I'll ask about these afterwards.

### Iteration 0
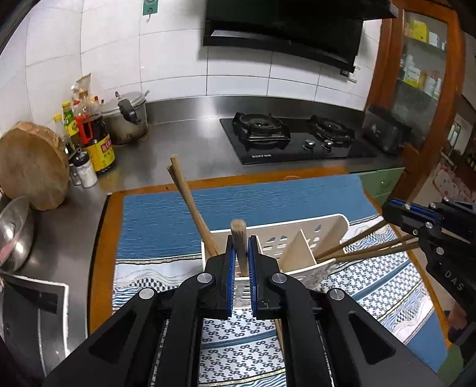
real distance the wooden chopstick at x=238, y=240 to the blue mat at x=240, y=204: 32.4 centimeters
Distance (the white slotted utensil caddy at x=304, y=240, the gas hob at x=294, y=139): 66.0 centimeters

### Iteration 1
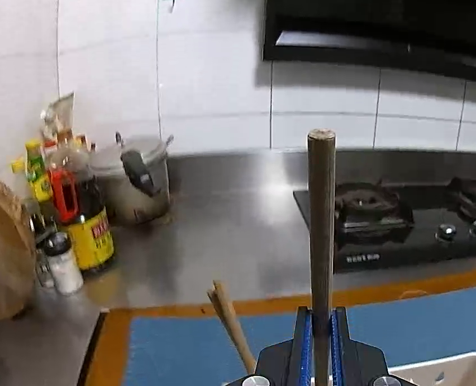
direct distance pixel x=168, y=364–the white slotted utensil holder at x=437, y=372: 33.5 centimeters
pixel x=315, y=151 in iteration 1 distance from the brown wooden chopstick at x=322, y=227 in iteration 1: 2.2 centimeters

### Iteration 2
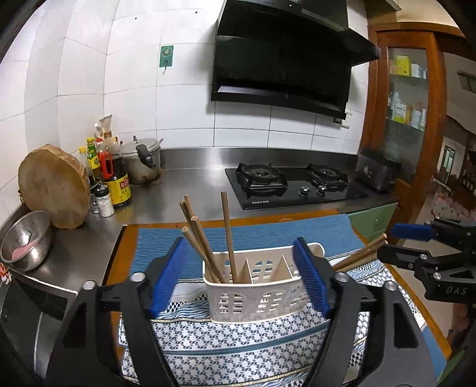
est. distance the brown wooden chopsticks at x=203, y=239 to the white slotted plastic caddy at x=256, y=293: 11.9 centimeters
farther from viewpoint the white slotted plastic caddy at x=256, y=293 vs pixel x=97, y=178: pixel x=97, y=178

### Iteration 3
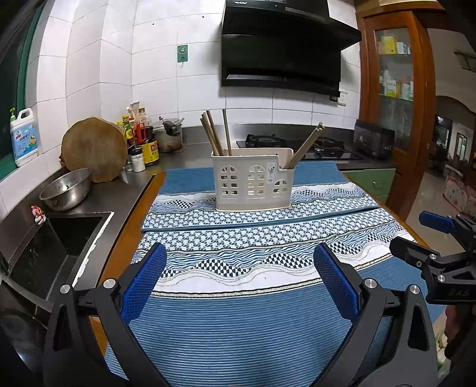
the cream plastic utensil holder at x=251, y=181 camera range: 41.8 centimeters
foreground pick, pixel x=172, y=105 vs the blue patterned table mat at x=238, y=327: the blue patterned table mat at x=238, y=327
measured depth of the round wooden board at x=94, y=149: 59.1 centimeters
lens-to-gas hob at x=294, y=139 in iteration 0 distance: 79.4 centimeters
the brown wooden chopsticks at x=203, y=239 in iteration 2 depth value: 18.5 centimeters
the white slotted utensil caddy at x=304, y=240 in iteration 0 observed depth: 23.2 centimeters
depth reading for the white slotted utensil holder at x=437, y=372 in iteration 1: 22.4 centimeters
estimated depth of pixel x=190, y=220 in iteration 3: 41.3 centimeters
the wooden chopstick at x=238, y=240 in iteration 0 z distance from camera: 10.5 centimeters
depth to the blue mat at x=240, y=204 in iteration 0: 42.9 centimeters
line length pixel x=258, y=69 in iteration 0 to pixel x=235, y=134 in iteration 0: 40.3 centimeters
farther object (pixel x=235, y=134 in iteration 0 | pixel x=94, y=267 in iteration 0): pixel x=235, y=134 in iteration 0
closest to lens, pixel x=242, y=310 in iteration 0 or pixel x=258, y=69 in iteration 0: pixel x=242, y=310 in iteration 0
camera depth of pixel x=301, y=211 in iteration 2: 70.1 centimeters
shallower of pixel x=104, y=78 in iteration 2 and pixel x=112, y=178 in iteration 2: pixel x=112, y=178 in iteration 2
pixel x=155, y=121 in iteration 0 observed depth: 84.2 centimeters
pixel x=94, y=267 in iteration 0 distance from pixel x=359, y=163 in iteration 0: 99.7 centimeters
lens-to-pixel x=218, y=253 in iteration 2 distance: 26.3 centimeters
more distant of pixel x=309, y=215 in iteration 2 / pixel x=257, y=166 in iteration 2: pixel x=257, y=166 in iteration 2
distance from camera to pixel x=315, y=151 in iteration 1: 8.4 centimeters
